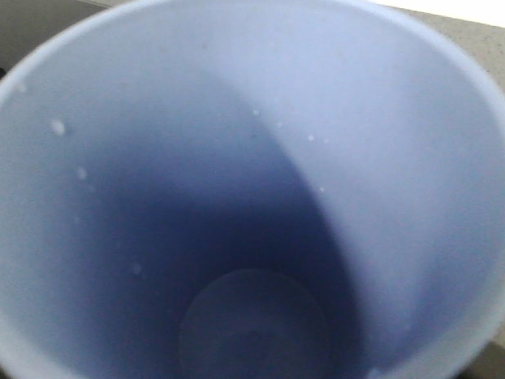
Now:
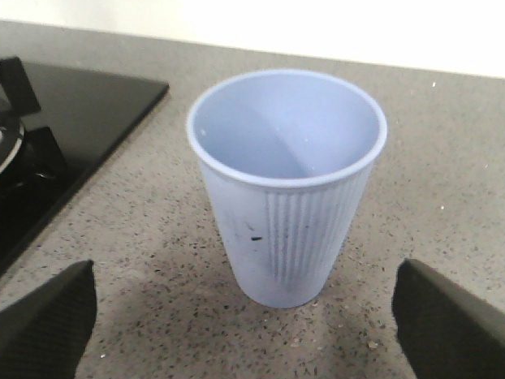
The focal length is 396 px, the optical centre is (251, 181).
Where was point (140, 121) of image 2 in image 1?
hidden
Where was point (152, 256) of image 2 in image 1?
hidden
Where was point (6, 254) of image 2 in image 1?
out of view
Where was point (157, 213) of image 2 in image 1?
hidden
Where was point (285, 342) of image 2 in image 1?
out of view
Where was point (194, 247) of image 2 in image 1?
hidden
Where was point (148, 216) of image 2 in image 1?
hidden
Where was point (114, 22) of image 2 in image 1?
out of view
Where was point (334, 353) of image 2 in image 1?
out of view
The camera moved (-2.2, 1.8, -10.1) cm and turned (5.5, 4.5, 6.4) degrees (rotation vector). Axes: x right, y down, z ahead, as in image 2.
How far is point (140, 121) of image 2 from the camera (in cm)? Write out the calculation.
In image 1: hidden, so can't triangulate
Estimated depth ≈ 36.2 cm
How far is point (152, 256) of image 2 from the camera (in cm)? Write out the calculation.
In image 1: hidden, so can't triangulate
Estimated depth ≈ 25.1 cm
